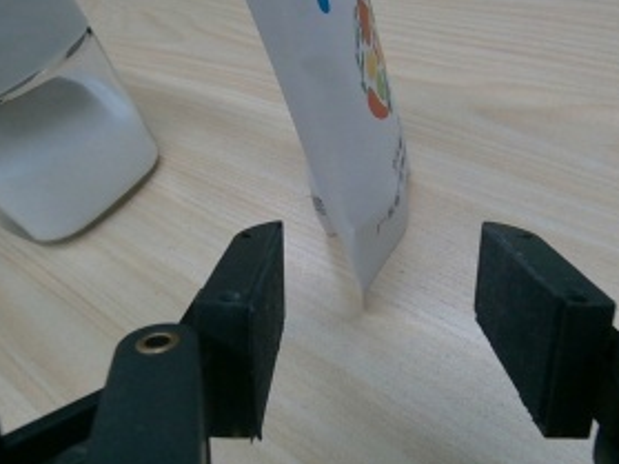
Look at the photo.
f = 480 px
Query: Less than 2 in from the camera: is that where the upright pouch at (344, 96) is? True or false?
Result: false
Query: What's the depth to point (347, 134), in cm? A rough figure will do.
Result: around 12 cm
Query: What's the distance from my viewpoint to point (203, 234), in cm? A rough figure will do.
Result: around 20 cm
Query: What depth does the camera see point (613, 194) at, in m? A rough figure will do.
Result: around 0.17 m
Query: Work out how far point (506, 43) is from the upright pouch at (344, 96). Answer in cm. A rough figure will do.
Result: around 17 cm
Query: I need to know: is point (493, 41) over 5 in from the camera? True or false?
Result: true
